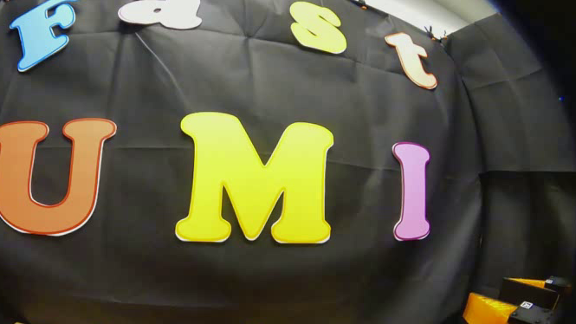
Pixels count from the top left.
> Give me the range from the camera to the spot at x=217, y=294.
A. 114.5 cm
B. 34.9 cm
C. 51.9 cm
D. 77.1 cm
C
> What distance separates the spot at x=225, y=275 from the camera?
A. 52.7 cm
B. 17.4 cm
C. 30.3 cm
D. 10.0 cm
A
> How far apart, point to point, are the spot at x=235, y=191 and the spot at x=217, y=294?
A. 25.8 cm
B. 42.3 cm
A
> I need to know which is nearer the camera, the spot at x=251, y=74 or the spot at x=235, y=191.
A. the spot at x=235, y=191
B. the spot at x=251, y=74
A
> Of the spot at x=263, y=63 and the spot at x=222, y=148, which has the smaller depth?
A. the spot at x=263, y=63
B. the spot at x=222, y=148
B
